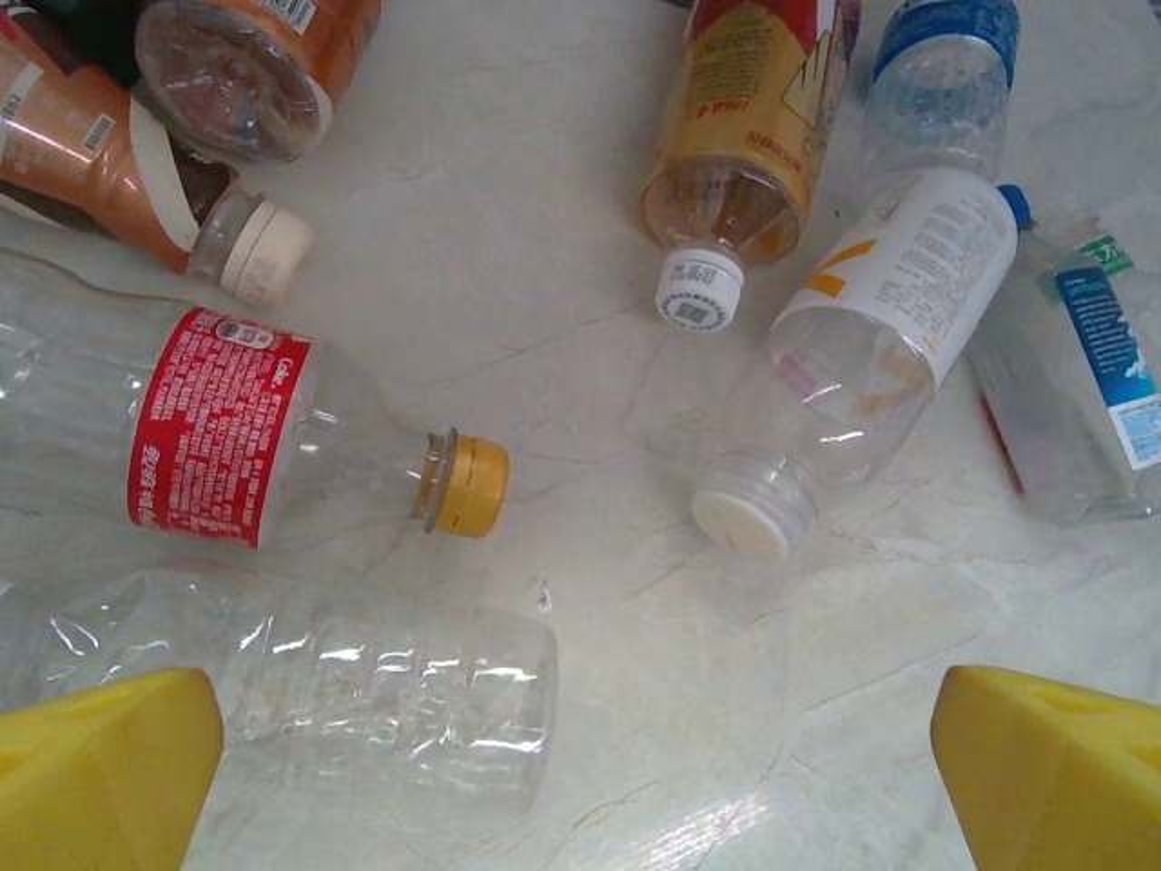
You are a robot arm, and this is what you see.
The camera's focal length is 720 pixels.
the white cap near x=699, y=291 or the yellow cap near x=478, y=479 farther away:
The white cap.
the white-labelled bottle near x=864, y=343 or the red-and-white label farther away:
The white-labelled bottle.
width (the white-labelled bottle near x=864, y=343):
6.1 cm.
the yellow cap near x=478, y=479 - width:
1.6 cm.
the white cap near x=699, y=291 grip opening:
2.9 cm.
the yellow cap near x=478, y=479 long side:
2.9 cm.
